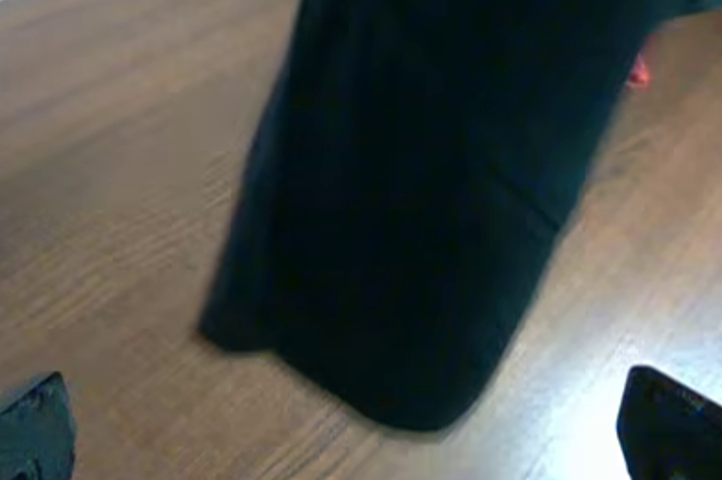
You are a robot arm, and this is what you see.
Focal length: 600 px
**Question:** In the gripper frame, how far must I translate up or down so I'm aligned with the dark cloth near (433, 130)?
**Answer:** 0.037 m up.

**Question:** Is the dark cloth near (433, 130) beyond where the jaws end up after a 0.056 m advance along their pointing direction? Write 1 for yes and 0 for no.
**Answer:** 0

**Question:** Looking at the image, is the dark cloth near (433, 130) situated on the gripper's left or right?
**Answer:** Right.

